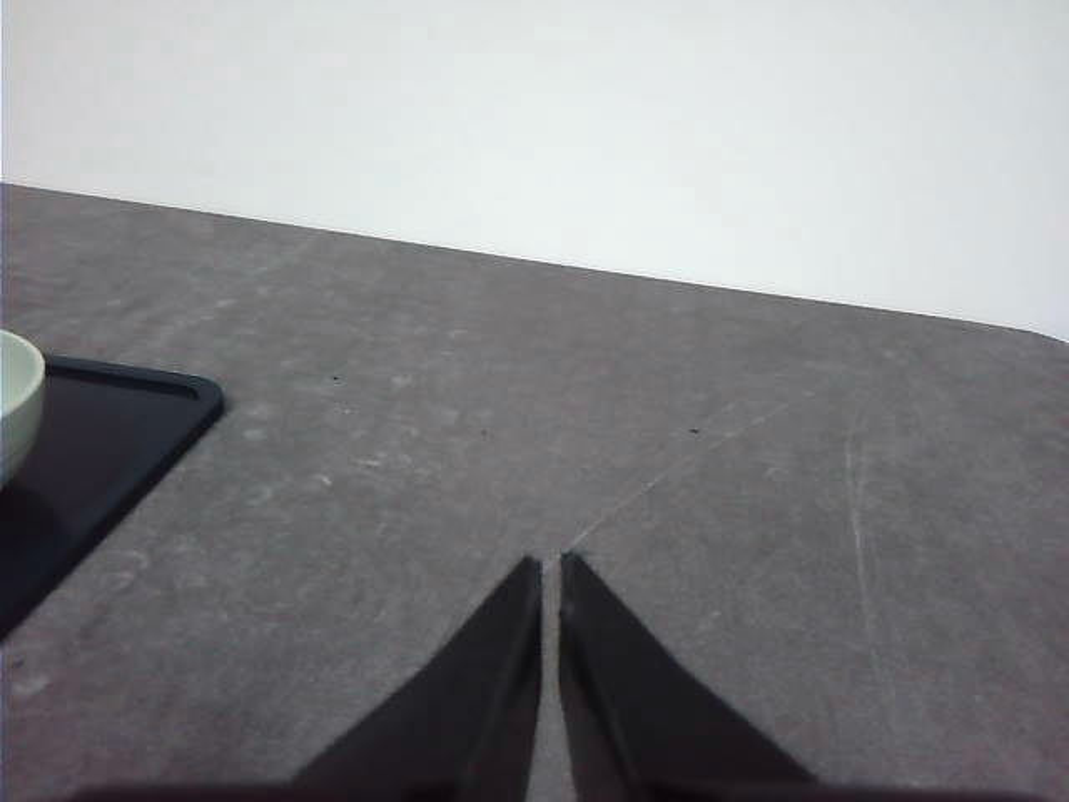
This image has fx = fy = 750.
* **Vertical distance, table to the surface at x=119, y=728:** 0.000 m.
